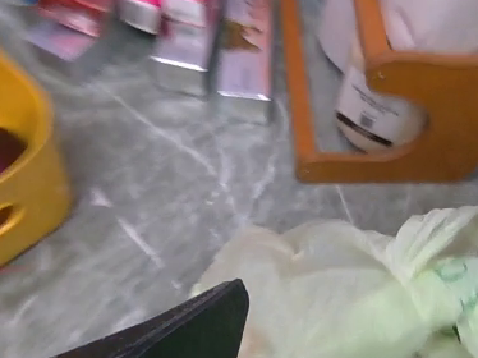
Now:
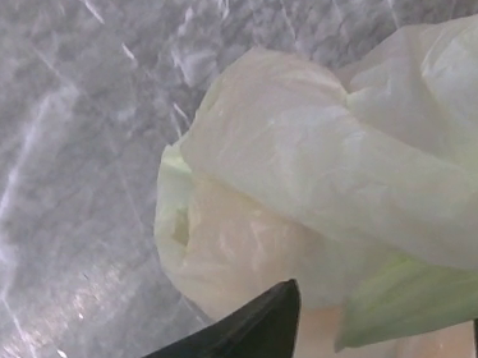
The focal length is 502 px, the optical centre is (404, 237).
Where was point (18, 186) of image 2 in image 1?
out of view
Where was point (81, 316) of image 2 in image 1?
out of view
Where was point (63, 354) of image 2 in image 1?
out of view
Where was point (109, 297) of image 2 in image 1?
out of view
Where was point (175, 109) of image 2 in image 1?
hidden
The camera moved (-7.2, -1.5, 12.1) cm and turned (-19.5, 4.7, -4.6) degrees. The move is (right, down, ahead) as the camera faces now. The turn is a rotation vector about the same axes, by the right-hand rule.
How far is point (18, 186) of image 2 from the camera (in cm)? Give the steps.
In image 1: out of view, so can't triangulate
Depth by eye ~ 24.8 cm
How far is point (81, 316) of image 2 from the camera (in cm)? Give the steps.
In image 1: out of view, so can't triangulate
Depth by eye ~ 25.2 cm
